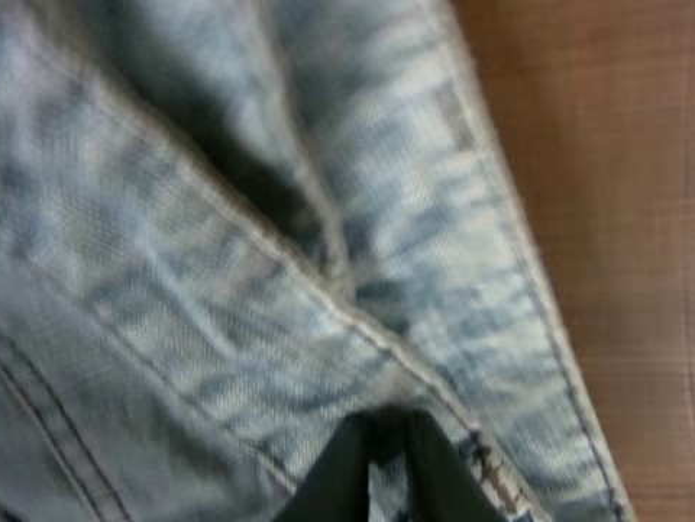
<question>Does the hand's line of travel pass the stitched denim located at (238, 263) at a distance of 0.9 in or less? Reply YES or NO.</question>
<answer>NO</answer>
